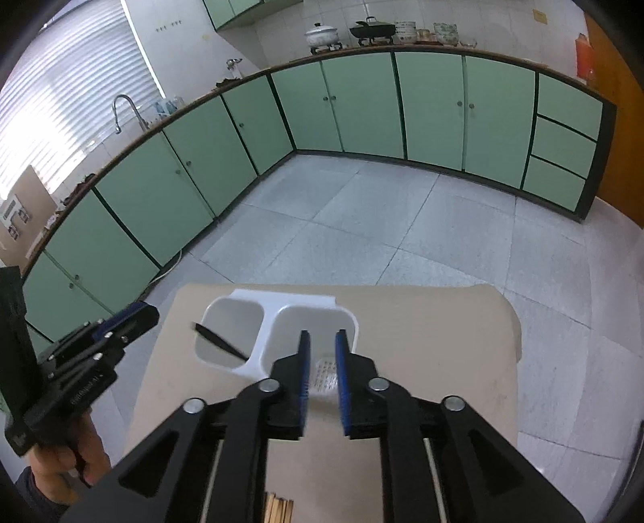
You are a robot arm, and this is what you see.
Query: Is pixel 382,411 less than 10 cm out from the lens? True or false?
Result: true
